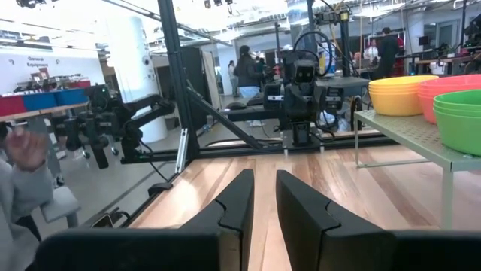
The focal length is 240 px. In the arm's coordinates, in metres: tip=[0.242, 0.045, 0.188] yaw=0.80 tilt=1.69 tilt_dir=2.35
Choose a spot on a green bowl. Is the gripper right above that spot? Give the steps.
Green bowl: pixel (460, 128)
Where the gripper would land: below the image
Offset right in the image ≈ 0.226 m
Offset up in the image ≈ 0.157 m
Image right, in the arm's axes = (cos(yaw), sin(yaw)) = (cos(0.80), sin(0.80)) = (0.697, 0.717)
Image up, in the arm's axes = (-sin(yaw), cos(yaw)) = (-0.717, 0.697)
Move = offset right × image right + offset up × image up = 0.226 × (0.697, 0.717) + 0.157 × (-0.717, 0.697) = (0.045, 0.271) m
Target = tip + move = (0.242, 0.045) + (0.045, 0.271) = (0.287, 0.316) m
Length of the move = √(0.045² + 0.271²) = 0.275 m
Lined up (within 0.02 m)? 0.275 ≥ 0.02, so no
